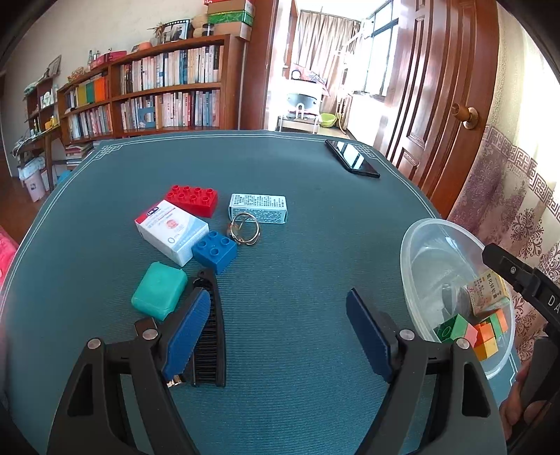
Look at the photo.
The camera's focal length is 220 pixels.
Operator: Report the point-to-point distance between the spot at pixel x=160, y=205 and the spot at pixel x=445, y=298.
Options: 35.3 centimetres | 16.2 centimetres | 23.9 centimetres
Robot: 35.3 centimetres
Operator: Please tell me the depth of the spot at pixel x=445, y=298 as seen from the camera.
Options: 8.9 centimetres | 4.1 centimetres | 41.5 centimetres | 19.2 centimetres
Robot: 19.2 centimetres
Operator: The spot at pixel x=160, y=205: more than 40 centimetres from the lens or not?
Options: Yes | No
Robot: No
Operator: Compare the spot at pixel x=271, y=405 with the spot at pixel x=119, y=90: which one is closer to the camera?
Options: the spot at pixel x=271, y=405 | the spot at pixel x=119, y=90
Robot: the spot at pixel x=271, y=405
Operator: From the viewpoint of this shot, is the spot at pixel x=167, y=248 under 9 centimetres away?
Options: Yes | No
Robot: No
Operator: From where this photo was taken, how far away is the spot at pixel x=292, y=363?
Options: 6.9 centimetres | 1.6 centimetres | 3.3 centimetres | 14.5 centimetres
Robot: 14.5 centimetres
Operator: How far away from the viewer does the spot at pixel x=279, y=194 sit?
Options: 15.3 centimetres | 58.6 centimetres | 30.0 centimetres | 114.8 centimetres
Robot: 30.0 centimetres
